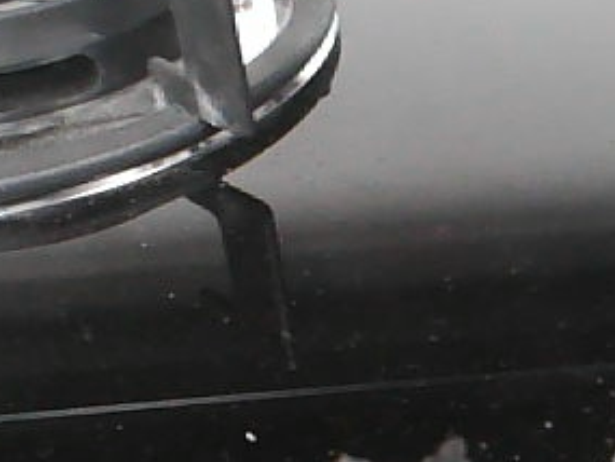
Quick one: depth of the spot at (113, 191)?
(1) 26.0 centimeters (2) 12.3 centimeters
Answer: (1)
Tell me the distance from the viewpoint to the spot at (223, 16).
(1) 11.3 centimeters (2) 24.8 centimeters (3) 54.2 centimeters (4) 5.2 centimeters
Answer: (2)
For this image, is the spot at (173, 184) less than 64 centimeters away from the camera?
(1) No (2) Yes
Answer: (2)
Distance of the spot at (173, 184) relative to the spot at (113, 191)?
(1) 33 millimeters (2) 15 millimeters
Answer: (2)
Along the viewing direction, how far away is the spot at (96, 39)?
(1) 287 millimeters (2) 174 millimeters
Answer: (1)
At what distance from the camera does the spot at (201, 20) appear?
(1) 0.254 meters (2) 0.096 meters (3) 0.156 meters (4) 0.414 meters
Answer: (1)
